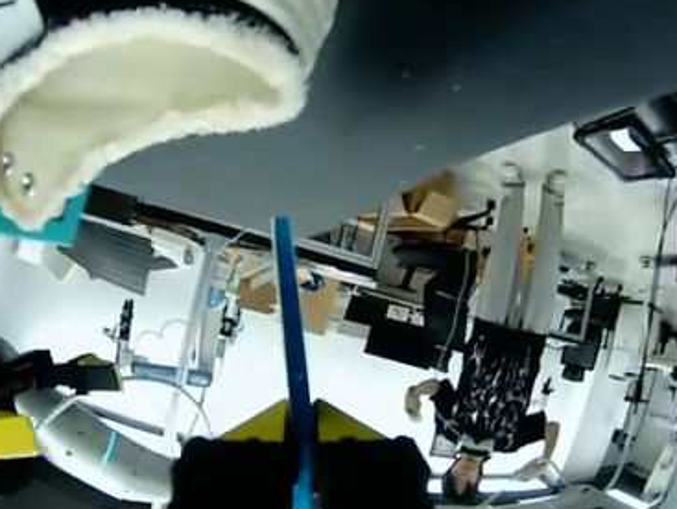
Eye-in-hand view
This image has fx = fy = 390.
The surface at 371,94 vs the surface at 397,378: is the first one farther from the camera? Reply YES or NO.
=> NO
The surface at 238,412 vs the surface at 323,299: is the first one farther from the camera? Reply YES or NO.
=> YES
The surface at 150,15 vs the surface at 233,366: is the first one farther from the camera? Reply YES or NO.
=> NO
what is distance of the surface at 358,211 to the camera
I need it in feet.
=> 1.3
